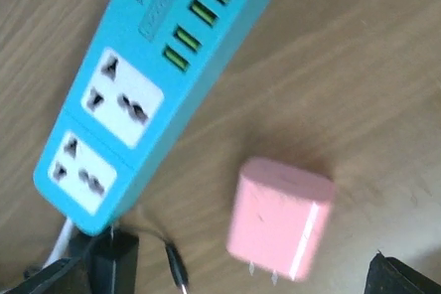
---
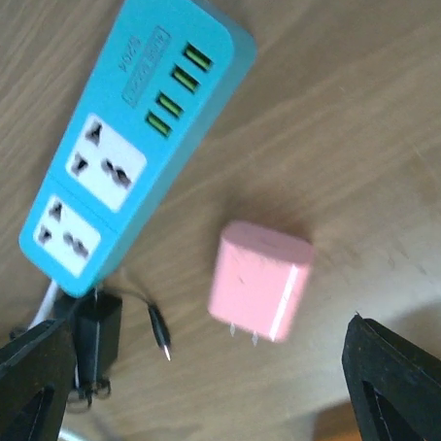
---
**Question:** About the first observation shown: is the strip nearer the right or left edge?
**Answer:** Left.

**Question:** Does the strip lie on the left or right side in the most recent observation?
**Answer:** Left.

